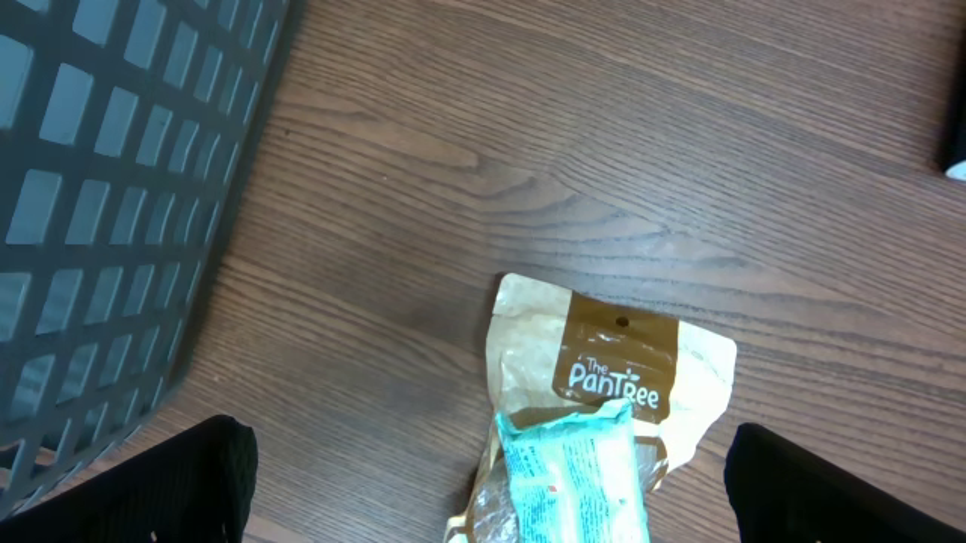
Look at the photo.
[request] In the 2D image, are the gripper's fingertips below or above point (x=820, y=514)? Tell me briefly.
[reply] The gripper's fingertips appear above point (x=820, y=514) in the 2D image.
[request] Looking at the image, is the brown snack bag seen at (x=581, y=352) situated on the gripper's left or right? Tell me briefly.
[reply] right
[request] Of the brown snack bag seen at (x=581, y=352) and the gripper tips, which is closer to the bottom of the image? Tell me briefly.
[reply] The gripper tips are nearer the bottom of the image than the brown snack bag seen at (x=581, y=352).
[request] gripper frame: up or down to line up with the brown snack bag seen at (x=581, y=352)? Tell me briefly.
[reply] It's down.
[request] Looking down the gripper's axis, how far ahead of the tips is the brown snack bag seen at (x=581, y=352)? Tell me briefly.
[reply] The brown snack bag seen at (x=581, y=352) is 0.166 m ahead.
